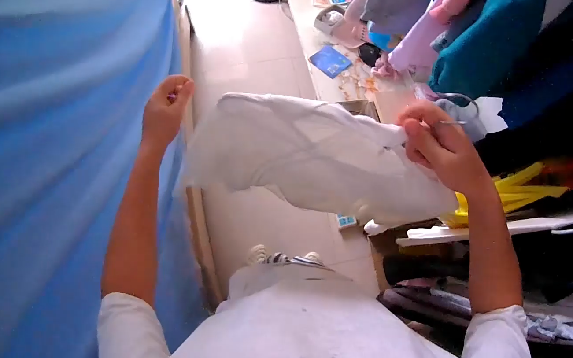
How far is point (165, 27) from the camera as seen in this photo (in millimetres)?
795

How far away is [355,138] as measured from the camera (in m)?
0.296

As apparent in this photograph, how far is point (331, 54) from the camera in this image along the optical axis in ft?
3.578

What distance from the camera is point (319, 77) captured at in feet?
3.563

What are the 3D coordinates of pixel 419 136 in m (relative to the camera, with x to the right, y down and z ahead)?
(0.132, -0.045, 0.246)

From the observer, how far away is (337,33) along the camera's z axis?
1.091 m

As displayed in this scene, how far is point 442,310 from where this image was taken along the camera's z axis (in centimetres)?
63.3

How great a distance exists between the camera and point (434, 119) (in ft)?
0.763

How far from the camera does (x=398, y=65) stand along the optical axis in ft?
2.006

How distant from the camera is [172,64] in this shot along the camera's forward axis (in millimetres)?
834
